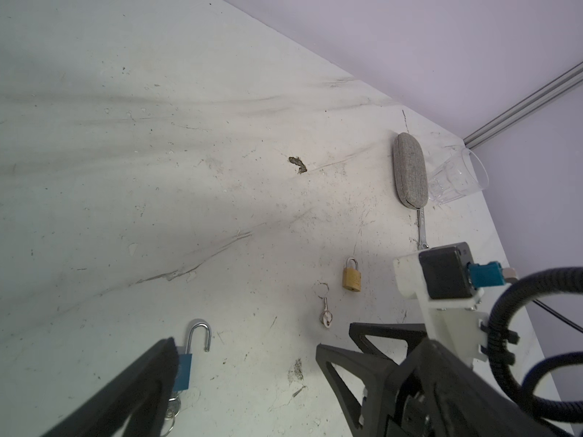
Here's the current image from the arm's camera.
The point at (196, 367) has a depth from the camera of 219 millimeters.
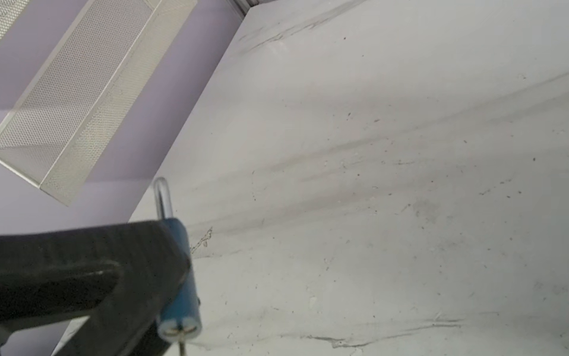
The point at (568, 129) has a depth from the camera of 363 millimeters.
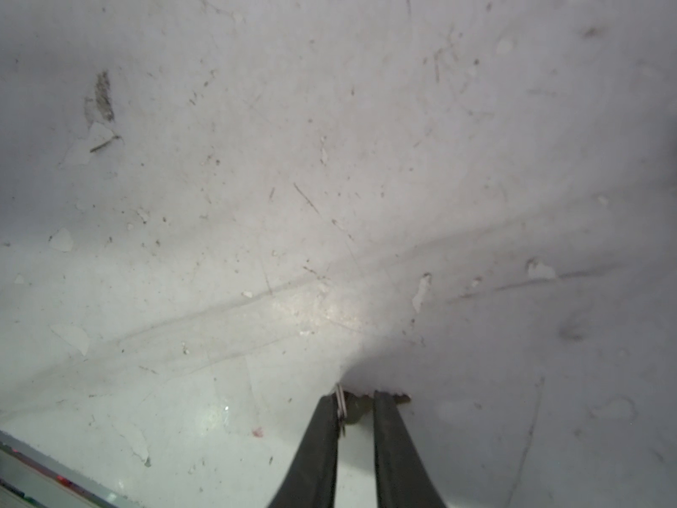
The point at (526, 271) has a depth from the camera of 77 millimeters.
